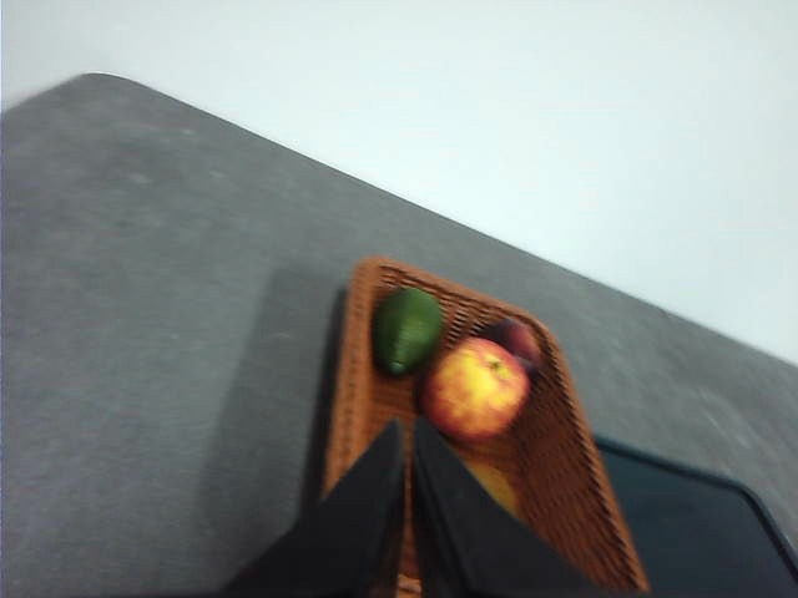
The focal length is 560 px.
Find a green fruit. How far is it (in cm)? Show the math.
Pixel: (405, 330)
Endpoints: (407, 288), (407, 373)
Span in the image = 373 - 288 = 85 px
Physical span ≈ 6.9 cm
Distance = focal length × physical span / span in the image = 560 × 6.9 / 85 = 45.5 cm
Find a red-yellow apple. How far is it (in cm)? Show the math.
Pixel: (475, 391)
Endpoints: (442, 359), (508, 425)
Span in the image = √((508 - 442)² + (425 - 359)²) = 93 px
Physical span ≈ 6.5 cm
Distance = focal length × physical span / span in the image = 560 × 6.5 / 93 = 39.1 cm
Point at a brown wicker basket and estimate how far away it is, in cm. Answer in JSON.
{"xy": [546, 457], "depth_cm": 42.0}
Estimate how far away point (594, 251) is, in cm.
83.8
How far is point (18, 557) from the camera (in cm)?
25.1
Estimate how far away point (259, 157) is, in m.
0.67
